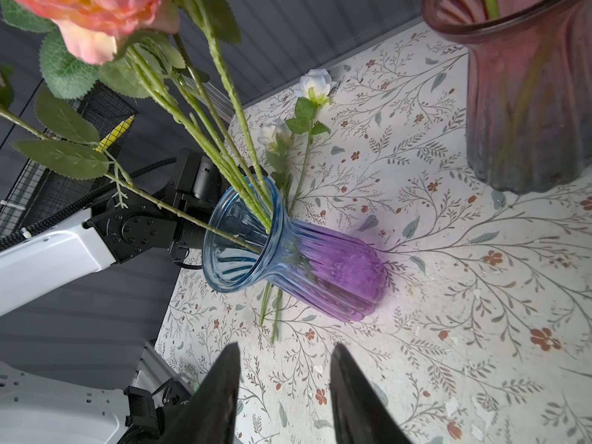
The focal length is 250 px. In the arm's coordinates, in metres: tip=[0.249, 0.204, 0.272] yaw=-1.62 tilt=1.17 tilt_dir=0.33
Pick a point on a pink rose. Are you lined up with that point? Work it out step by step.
Pink rose: pixel (97, 21)
Going straight down, the gripper lands at: (444, 371)
Offset right in the picture ~ -0.022 m
Offset up in the picture ~ 0.114 m
Picture right, in the arm's axes = (cos(yaw), sin(yaw)) = (cos(-1.62), sin(-1.62)) = (-0.049, -0.999)
Picture up, in the arm's axes = (-sin(yaw), cos(yaw)) = (0.999, -0.049)
Move = offset right * picture right + offset up * picture up = -0.022 * (-0.049, -0.999) + 0.114 * (0.999, -0.049) = (0.115, 0.016) m
Goal = tip + move = (0.249, 0.204) + (0.115, 0.016) = (0.364, 0.220) m
Distance to move = sqrt(0.115**2 + 0.016**2) = 0.116 m
Lined up (within 0.02 m)? 0.116 >= 0.02, so no
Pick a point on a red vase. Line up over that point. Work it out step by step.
Red vase: pixel (535, 74)
Going straight down, the gripper lands at: (444, 371)
Offset right in the picture ~ 0.135 m
Offset up in the picture ~ 0.153 m
Picture right, in the arm's axes = (cos(yaw), sin(yaw)) = (cos(-1.62), sin(-1.62)) = (-0.049, -0.999)
Picture up, in the arm's axes = (-sin(yaw), cos(yaw)) = (0.999, -0.049)
Move = offset right * picture right + offset up * picture up = 0.135 * (-0.049, -0.999) + 0.153 * (0.999, -0.049) = (0.146, -0.142) m
Goal = tip + move = (0.249, 0.204) + (0.146, -0.142) = (0.395, 0.062) m
Distance to move = sqrt(0.146**2 + (-0.142)**2) = 0.204 m
Lined up to begin with (within 0.02 m)? 0.204 >= 0.02, so no
